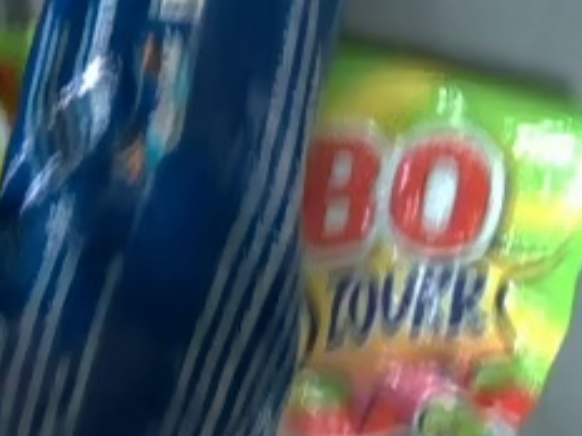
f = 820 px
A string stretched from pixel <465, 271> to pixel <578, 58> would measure 5 centimetres.
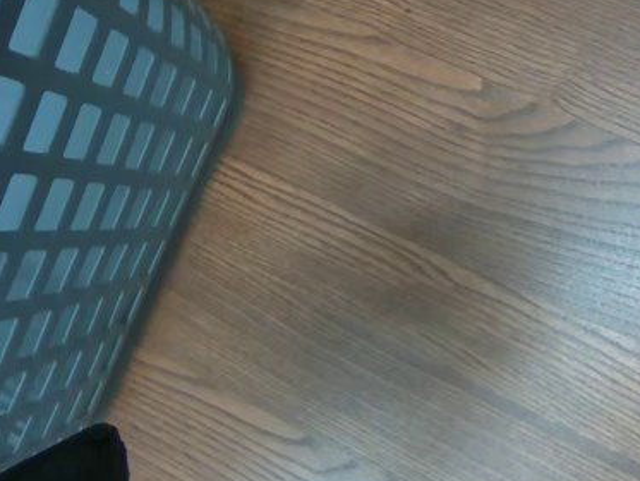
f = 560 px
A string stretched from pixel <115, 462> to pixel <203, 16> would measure 30 centimetres.
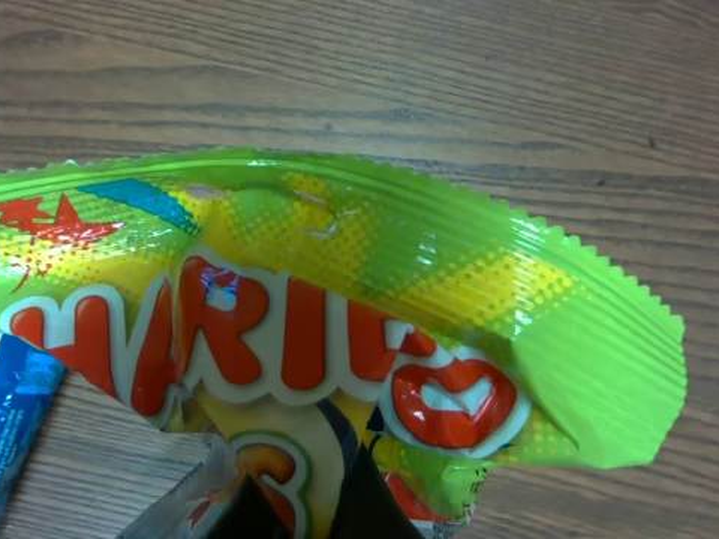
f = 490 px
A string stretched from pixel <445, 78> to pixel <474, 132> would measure 3 centimetres.
